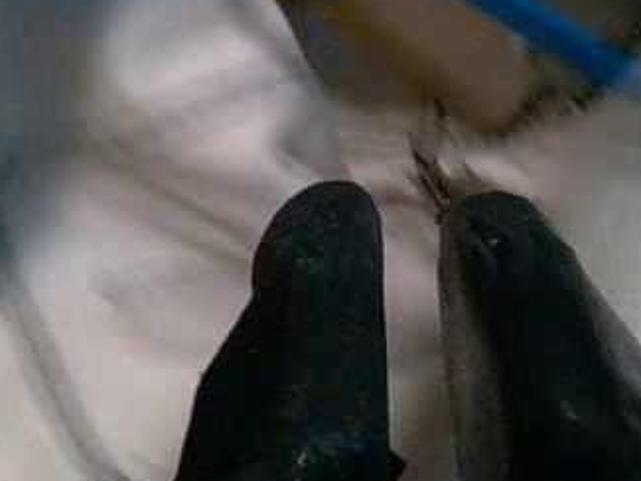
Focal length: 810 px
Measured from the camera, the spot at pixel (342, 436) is 63 mm away.
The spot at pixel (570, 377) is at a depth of 65 mm.
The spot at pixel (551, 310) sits 71 mm from the camera.
